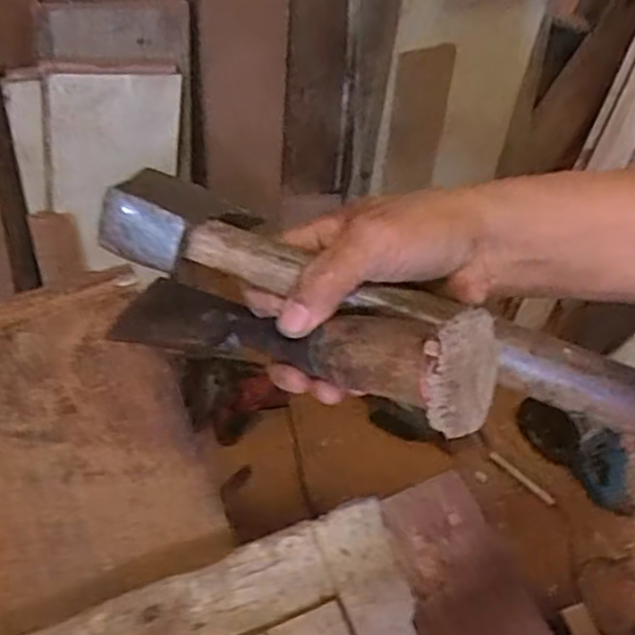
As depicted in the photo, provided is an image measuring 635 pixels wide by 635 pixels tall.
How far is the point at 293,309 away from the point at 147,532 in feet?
1.100

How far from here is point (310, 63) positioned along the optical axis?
5.506 feet

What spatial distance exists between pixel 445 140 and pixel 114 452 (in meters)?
1.205

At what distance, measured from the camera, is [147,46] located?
48.65 inches

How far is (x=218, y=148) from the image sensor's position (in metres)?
1.731

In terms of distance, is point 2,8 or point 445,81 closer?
point 2,8

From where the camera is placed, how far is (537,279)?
0.382 meters

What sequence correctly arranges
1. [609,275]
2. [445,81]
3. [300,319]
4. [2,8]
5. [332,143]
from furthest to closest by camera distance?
[332,143] → [445,81] → [2,8] → [609,275] → [300,319]

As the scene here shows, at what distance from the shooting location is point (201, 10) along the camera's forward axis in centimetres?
135.8

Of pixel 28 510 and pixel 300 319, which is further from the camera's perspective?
pixel 28 510

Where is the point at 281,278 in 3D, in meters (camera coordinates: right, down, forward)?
(-0.019, -0.020, 0.357)

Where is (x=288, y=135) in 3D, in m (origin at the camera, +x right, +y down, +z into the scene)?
(-0.077, -0.485, 1.865)

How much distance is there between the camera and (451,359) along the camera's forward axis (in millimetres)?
283

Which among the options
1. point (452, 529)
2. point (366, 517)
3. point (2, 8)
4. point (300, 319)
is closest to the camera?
point (300, 319)

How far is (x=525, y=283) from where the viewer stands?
0.384 metres

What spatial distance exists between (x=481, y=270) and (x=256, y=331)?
128 millimetres

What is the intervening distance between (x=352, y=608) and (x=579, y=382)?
0.895 feet

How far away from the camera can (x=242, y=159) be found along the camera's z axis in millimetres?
1812

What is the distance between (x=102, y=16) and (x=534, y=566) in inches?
51.62

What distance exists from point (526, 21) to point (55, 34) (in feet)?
3.075

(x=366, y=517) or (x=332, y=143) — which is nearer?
(x=366, y=517)

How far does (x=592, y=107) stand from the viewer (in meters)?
1.754

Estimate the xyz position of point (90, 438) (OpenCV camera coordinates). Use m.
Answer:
(-0.210, 0.113, 0.633)
